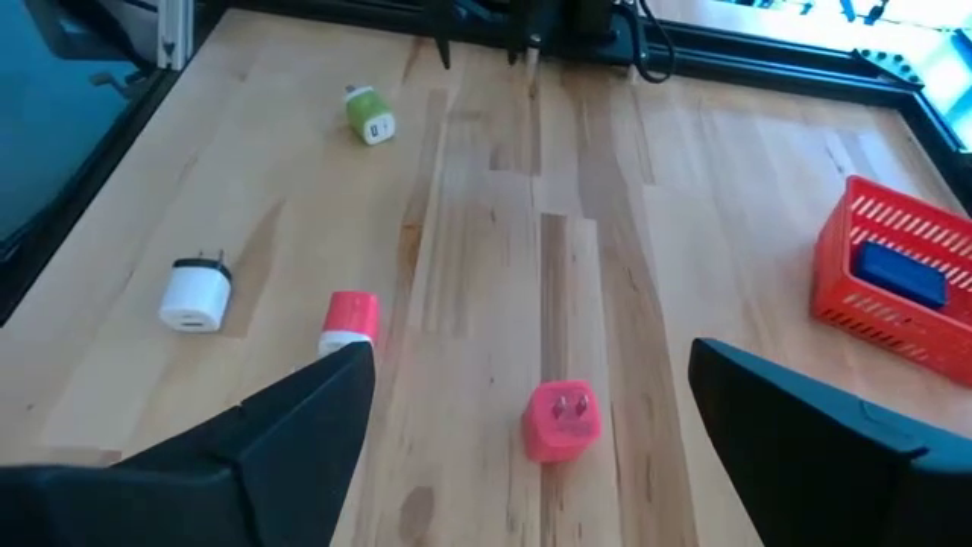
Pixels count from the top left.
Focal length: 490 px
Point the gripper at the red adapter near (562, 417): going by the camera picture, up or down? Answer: down
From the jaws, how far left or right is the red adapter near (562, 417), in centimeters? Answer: right by 2.4 cm
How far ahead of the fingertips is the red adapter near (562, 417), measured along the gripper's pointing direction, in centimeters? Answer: roughly 11.8 cm
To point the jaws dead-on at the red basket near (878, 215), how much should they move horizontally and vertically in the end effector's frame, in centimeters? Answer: right by 28.9 cm, then down by 3.5 cm
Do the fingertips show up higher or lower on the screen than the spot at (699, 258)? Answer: lower
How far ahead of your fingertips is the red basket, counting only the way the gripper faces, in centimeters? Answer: roughly 27.9 cm
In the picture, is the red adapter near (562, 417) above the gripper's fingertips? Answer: no
